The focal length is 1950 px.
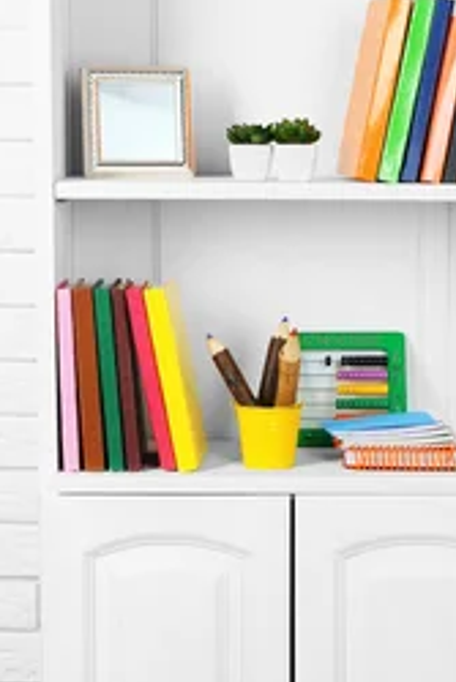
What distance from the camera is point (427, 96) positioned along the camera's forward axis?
2599mm

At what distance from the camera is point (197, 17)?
2829 mm

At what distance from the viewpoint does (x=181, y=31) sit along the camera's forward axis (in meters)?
2.83

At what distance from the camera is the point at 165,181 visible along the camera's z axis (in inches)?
104

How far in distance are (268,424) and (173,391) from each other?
0.14 meters

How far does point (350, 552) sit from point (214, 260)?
504 millimetres

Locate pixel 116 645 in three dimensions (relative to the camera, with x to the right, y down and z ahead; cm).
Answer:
(-15, 41, 263)

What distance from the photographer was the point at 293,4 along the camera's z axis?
9.27ft

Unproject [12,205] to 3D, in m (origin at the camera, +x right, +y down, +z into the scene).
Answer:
(-0.32, -0.20, 2.89)

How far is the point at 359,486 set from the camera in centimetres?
261

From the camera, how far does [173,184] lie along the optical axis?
8.49ft

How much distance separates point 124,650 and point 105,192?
0.61 metres

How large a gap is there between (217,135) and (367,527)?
2.08 feet

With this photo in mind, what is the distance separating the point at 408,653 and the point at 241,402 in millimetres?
407

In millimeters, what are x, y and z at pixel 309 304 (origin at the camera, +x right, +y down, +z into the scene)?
(121, -54, 2870)

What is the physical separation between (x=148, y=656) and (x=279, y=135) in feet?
2.37

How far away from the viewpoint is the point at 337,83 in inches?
112

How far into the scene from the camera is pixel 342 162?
2.78 m
